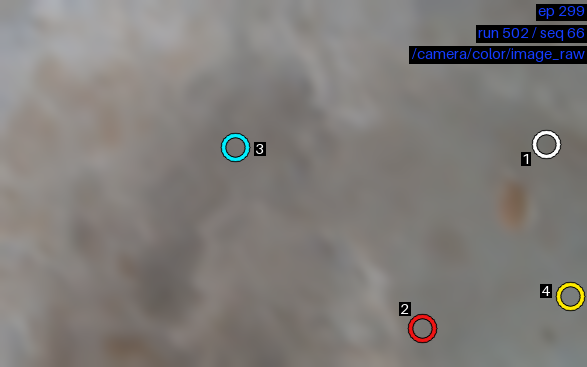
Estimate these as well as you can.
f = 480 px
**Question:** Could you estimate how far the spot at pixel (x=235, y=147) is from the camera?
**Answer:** The camera is 102mm from the spot at pixel (x=235, y=147).

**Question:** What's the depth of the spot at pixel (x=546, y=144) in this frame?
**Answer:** The spot at pixel (x=546, y=144) sits about 117mm away.

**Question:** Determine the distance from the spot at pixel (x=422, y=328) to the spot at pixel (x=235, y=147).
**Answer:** Estimated: 53mm.

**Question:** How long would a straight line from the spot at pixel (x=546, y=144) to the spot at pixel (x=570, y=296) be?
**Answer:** ~30mm

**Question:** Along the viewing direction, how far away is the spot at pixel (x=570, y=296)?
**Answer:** I'd estimate 117mm.

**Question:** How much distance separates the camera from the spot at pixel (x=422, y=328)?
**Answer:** About 109mm from the camera.

